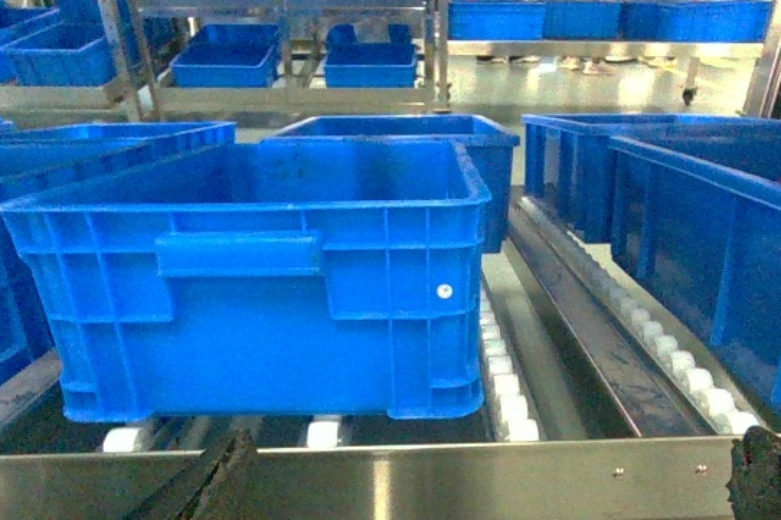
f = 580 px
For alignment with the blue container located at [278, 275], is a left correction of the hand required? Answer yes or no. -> Yes
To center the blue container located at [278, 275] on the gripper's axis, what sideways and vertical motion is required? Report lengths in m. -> left 0.111, then down 0.087
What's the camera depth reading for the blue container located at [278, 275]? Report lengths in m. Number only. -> 0.365
